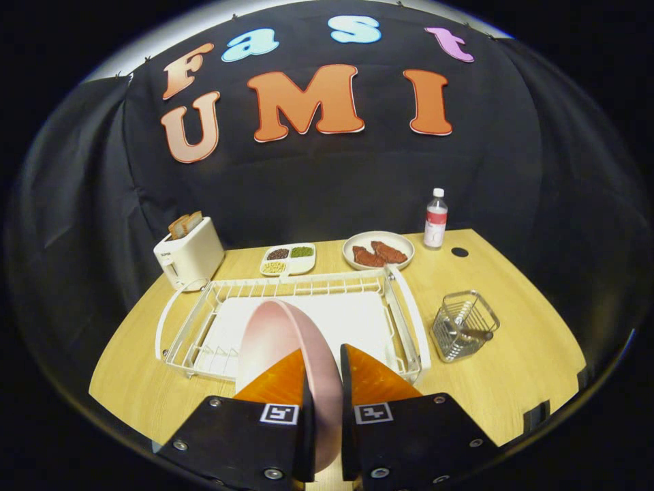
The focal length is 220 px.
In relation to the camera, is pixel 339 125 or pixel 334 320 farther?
pixel 339 125

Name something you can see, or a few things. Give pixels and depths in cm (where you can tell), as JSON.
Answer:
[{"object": "white toaster", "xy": [188, 256], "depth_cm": 46.7}, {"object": "small wire basket", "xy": [462, 326]}, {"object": "bottle", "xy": [436, 217], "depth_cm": 53.9}, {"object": "pink plate", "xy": [279, 341]}, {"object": "wooden table", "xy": [518, 368]}, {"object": "white wire dish rack", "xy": [408, 320]}]

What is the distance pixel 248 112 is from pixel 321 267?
0.607 m

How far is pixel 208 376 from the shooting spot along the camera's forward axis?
27.5cm

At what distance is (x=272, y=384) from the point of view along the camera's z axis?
8.6 cm

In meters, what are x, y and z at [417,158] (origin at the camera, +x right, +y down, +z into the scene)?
(0.287, -0.321, 0.622)

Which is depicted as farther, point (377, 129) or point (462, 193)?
point (462, 193)

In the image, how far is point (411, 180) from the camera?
662 millimetres

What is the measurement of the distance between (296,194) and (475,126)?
2.297ft

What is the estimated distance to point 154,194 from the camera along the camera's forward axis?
0.706 meters

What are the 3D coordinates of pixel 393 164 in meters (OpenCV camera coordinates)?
(0.208, -0.293, 0.640)

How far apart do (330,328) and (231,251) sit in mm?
499

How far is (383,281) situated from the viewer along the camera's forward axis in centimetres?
47.6

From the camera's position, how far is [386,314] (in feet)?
1.306

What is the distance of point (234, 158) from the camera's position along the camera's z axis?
646mm

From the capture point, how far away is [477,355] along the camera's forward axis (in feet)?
0.889

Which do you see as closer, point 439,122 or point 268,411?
point 268,411

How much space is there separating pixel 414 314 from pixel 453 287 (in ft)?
0.857
